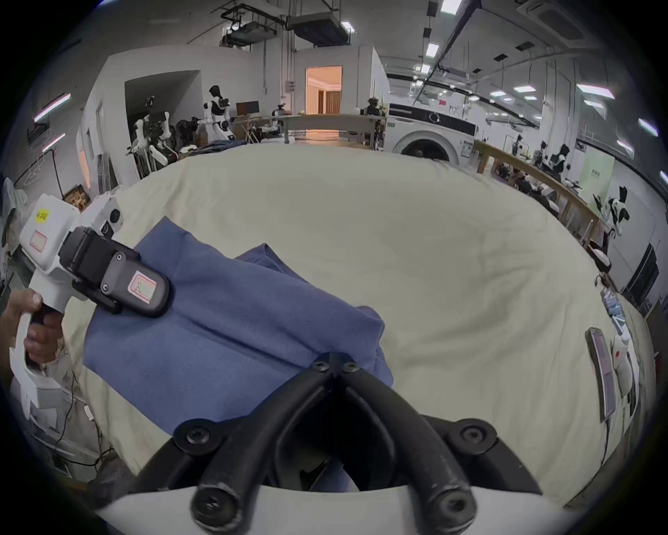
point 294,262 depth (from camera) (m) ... 0.206
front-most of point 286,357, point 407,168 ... point 286,357
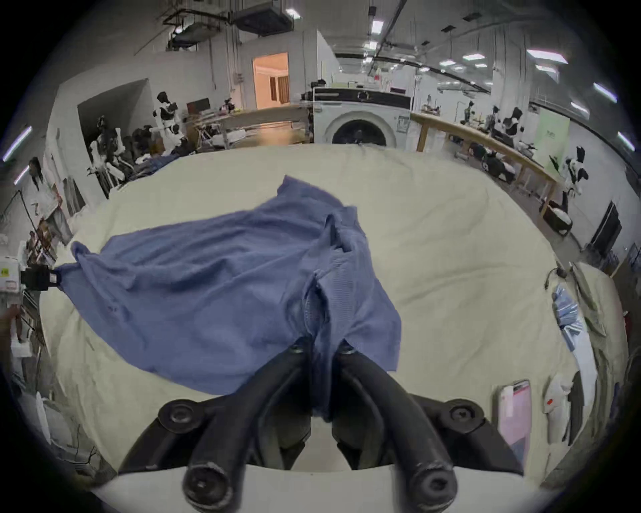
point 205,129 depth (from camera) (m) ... 2.975
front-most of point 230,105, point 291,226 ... point 291,226
